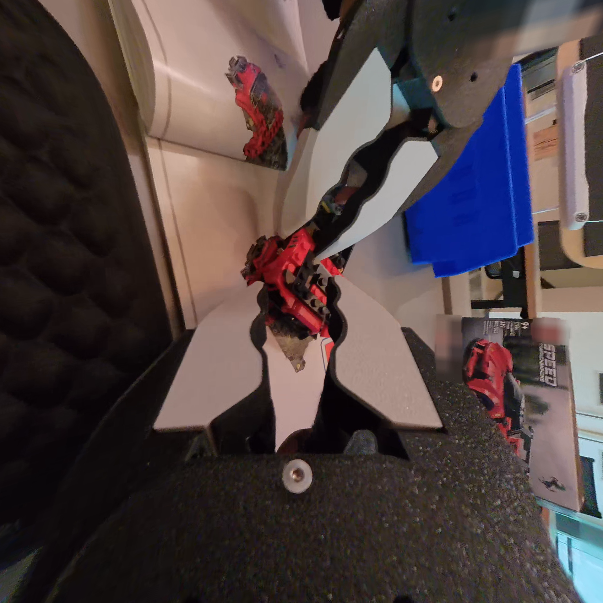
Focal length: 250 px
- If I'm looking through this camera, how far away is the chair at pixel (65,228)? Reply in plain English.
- The camera depth at the chair at pixel (65,228) is 8.2 cm.
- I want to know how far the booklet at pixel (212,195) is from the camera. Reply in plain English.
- In this image, the depth of the booklet at pixel (212,195) is roughly 13.7 cm.
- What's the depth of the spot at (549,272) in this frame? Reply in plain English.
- The distance between the camera and the spot at (549,272) comes out to 467.0 cm.
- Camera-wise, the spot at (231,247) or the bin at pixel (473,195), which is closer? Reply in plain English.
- For the spot at (231,247) versus the bin at pixel (473,195), closer to the camera is the spot at (231,247).
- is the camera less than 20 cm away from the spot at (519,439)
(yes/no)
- no
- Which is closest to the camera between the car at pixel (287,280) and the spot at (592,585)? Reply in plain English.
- Of the car at pixel (287,280) and the spot at (592,585), the lower depth value goes to the car at pixel (287,280).
